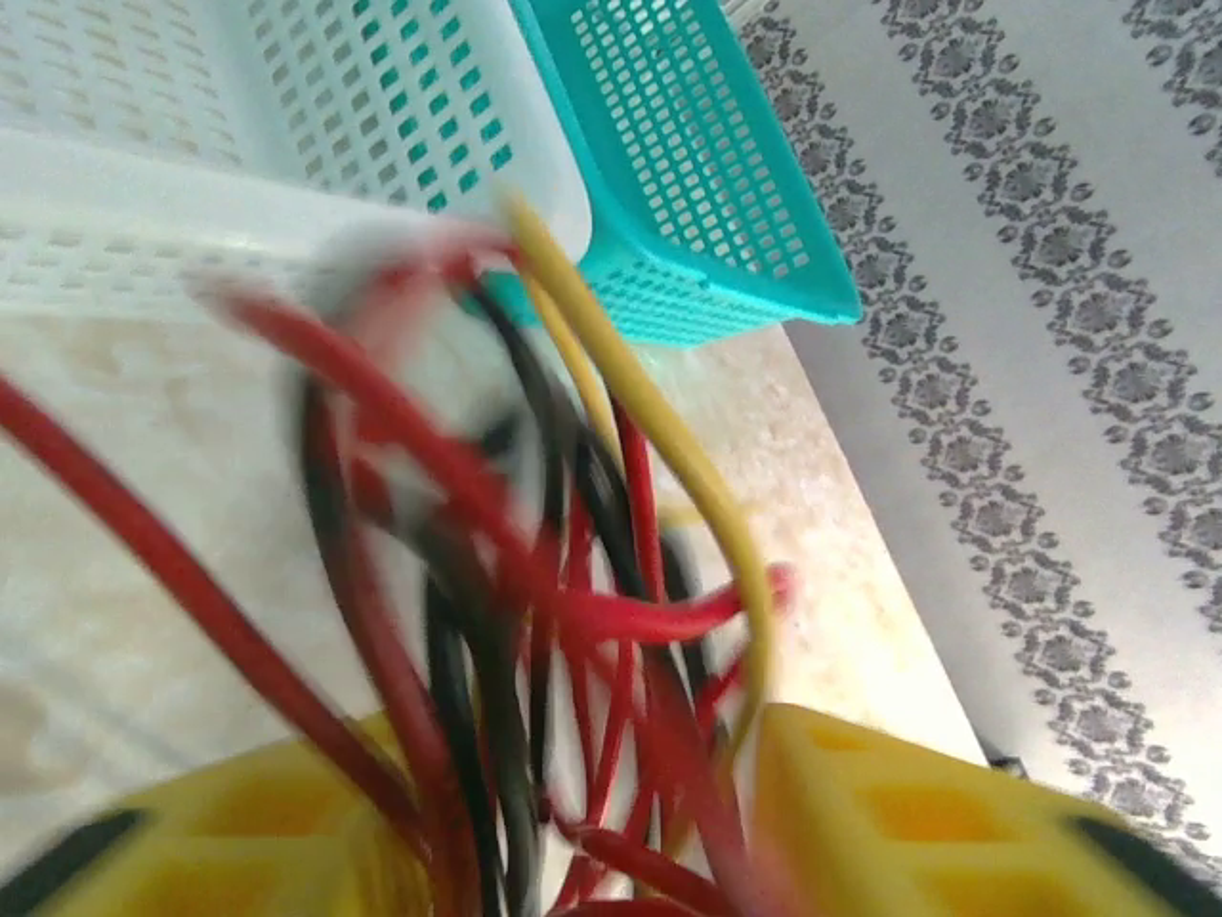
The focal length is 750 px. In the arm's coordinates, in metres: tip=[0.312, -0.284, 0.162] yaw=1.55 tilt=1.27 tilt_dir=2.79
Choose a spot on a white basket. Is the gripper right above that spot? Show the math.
White basket: at (172, 128)
Going straight down, the gripper lands at: (144, 877)
Offset right in the picture: about -0.077 m (measured parallel to the ground, though from here the point appears right of the landing spot)
Offset up in the picture: about 0.213 m
Picture right, in the arm's axes = (cos(yaw), sin(yaw)) = (cos(1.55), sin(1.55)) = (0.021, 1.000)
Picture up, in the arm's axes = (-sin(yaw), cos(yaw)) = (-1.000, 0.021)
Move = offset right * picture right + offset up * picture up = -0.077 * (0.021, 1.000) + 0.213 * (-1.000, 0.021) = (-0.215, -0.073) m
Target = tip + move = (0.312, -0.284) + (-0.215, -0.073) = (0.097, -0.357) m
Length of the move = sqrt((-0.215)^2 + (-0.073)^2) = 0.227 m
Lined up (within 0.02 m)? 0.227 >= 0.02, so no
